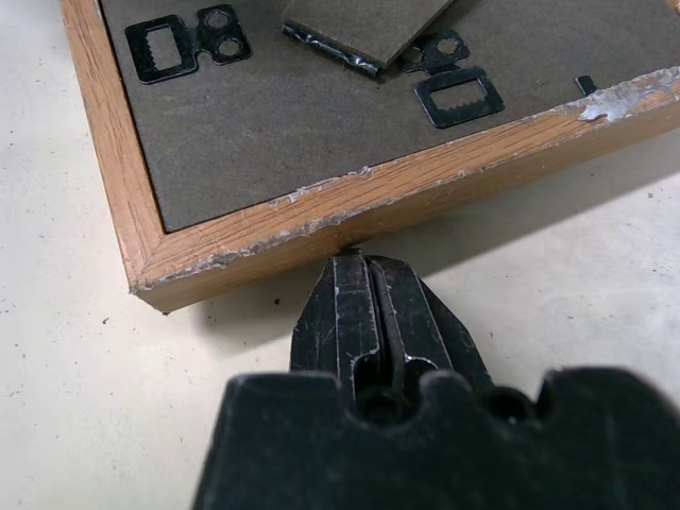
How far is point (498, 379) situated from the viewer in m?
0.104

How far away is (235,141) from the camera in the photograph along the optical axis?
10.8cm

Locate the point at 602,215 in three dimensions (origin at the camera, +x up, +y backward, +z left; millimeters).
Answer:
(12, -126, -81)

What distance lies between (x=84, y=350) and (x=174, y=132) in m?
0.062

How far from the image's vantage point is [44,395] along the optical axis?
0.104 m

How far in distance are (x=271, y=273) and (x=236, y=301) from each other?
12 millimetres

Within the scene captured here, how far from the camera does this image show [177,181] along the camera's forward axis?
103 mm

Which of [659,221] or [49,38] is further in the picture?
[49,38]

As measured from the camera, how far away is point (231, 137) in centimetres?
10.8

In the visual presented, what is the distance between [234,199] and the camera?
0.100 meters

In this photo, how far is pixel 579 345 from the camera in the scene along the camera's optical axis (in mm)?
110

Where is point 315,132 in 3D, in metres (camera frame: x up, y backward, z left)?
(0.032, -0.110, 0.005)

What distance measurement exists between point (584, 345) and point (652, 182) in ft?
0.198

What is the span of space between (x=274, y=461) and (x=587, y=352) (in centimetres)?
9.6

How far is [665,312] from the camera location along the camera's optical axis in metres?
0.113

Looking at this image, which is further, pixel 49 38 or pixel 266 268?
pixel 49 38

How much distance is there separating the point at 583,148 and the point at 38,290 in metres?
0.160

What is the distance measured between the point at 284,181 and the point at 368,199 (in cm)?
2.1

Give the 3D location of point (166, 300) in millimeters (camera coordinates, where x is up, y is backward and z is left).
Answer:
(-11, -104, 42)

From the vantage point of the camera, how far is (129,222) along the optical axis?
0.099 m
